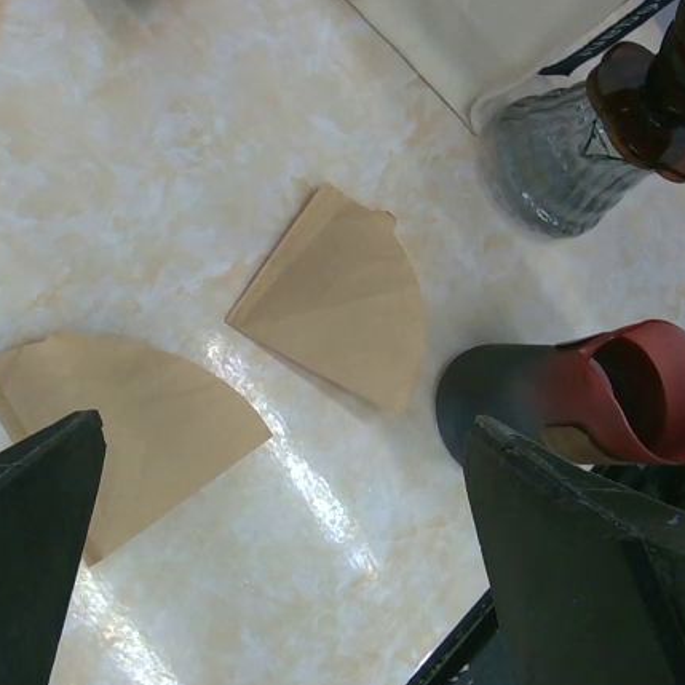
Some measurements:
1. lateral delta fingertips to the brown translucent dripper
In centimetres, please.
right by 21.7 centimeters
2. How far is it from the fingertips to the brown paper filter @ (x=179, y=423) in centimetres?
18.4 centimeters
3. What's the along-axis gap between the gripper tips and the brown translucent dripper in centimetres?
25.5 centimeters
